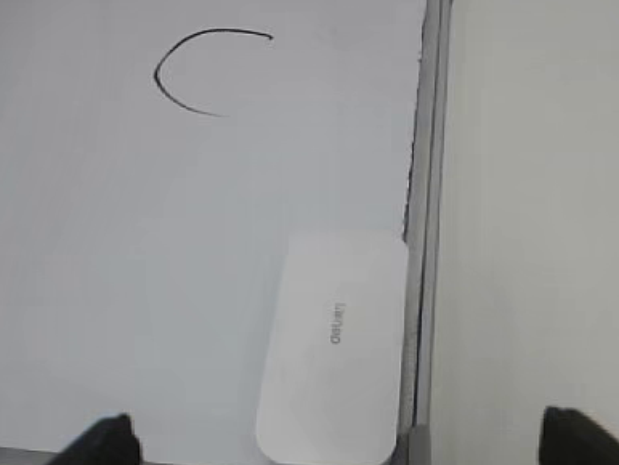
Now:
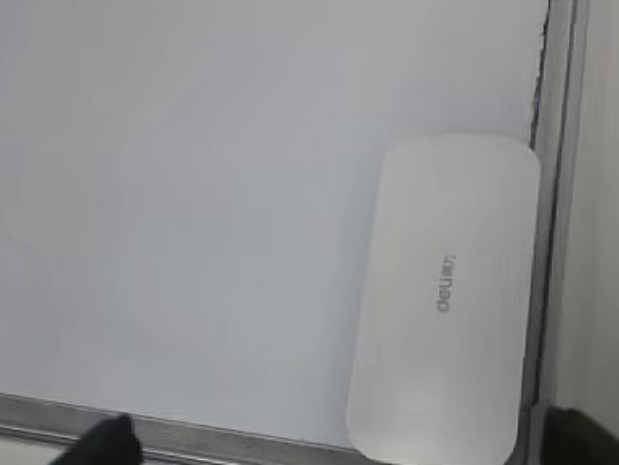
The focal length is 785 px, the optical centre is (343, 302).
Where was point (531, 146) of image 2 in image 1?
[403, 244]
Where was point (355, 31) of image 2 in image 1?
[266, 171]
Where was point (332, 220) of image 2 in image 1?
[245, 298]
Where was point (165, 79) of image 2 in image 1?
[110, 201]
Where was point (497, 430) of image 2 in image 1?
[381, 434]
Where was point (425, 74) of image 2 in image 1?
[321, 199]
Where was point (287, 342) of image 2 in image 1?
[204, 390]
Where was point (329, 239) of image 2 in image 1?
[242, 312]
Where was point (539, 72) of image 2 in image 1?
[407, 198]
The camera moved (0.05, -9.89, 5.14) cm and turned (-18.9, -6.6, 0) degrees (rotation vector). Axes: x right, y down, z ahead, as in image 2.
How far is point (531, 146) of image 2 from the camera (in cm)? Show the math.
Match in image 1: (403, 244)
Lens distortion: small
Without the rotation = (403, 244) rotated by (18.9, 6.6, 0) degrees = (505, -37)
Shift in y = -37 - 146 = -183 px
Pixels from centre = -37 - 302 = -339 px
Depth = (focal length * move down - pixels from centre * move ahead) / shift = (785 * (-9.89) - (-339) * 5.14) / (-183) = (-7763.65 - (-1742.46)) / (-183) = -6021.19 / (-183) = 32.9 cm
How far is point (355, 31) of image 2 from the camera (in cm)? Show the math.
Match in image 1: (266, 171)
Lens distortion: small
Without the rotation = (266, 171) rotated by (18.9, 6.6, 0) degrees = (354, -121)
Shift in y = -121 - 31 = -152 px
Pixels from centre = -121 - 302 = -423 px
Depth = (focal length * move down - pixels from centre * move ahead) / shift = (785 * (-9.89) - (-423) * 5.14) / (-152) = (-7763.65 - (-2174.22)) / (-152) = -5589.43 / (-152) = 36.8 cm
